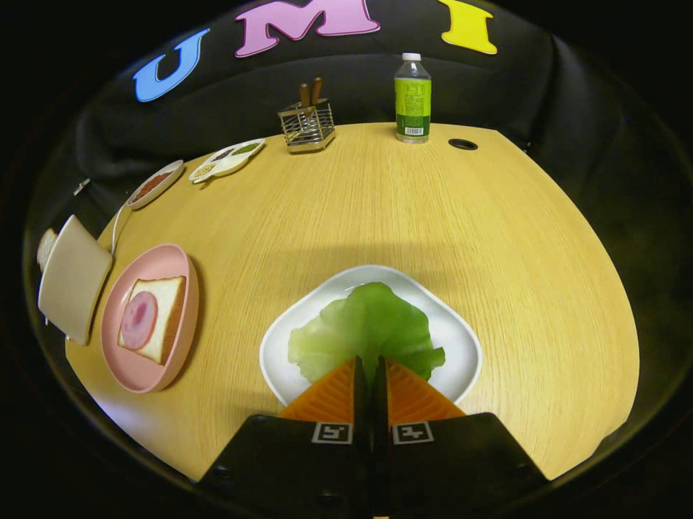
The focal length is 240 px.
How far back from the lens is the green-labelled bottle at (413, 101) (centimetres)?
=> 29.9 cm.
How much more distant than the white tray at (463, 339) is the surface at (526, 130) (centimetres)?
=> 34.8 cm.
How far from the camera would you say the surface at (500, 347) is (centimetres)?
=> 14.1 cm.
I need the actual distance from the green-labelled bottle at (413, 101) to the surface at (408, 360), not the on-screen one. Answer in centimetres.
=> 42.0 cm.
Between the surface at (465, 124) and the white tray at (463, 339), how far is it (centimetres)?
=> 71.7 cm.
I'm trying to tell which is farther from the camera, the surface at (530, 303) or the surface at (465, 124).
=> The surface at (465, 124).
